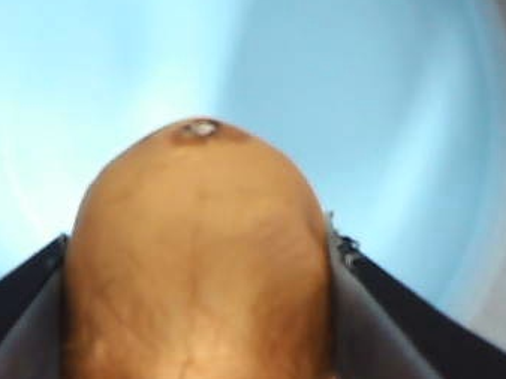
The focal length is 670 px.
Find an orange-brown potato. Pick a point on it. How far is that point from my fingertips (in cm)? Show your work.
Where the fingertips would meet: pixel (198, 252), depth ≈ 13.4 cm
Orange-brown potato: pixel (198, 267), depth ≈ 9.7 cm
Ahead = object depth − fingertip depth = 9.7 − 13.4 = -3.7 cm
Right of the fingertips ≈ 0.0 cm
Down from the fingertips ≈ -0.5 cm
Total distance = √(ahead² + right² + down²) = √((-3.7)² + 0.0² + (-0.5)²) = 3.7 cm
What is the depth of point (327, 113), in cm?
22.6
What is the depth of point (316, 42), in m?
0.221
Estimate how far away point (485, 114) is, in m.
0.212
